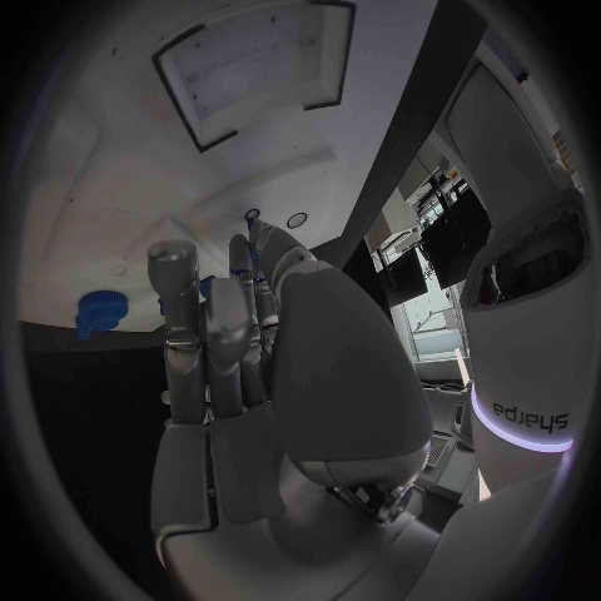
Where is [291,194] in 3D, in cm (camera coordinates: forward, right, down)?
(12.7, -0.4, -6.8)

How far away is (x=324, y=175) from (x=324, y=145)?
0.027m

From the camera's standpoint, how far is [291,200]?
0.443 ft

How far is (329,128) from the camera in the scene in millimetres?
87

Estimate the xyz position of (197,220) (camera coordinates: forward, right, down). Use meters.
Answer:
(0.108, -0.073, -0.047)

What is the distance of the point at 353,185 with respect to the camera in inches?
6.20

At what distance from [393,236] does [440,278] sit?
54.4 centimetres

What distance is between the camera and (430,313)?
3.052m

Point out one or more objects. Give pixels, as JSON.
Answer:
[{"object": "blue gear", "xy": [99, 312]}]

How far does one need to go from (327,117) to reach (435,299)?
13.153 ft

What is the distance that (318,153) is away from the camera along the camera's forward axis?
103 mm

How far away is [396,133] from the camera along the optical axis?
106 mm

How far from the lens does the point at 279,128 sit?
0.077 metres

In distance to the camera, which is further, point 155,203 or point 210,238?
point 210,238

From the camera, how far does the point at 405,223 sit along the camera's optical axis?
1304mm

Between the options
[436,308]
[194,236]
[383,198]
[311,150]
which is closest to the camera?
[311,150]

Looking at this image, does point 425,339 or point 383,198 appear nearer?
point 383,198

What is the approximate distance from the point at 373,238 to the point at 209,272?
1.547 metres
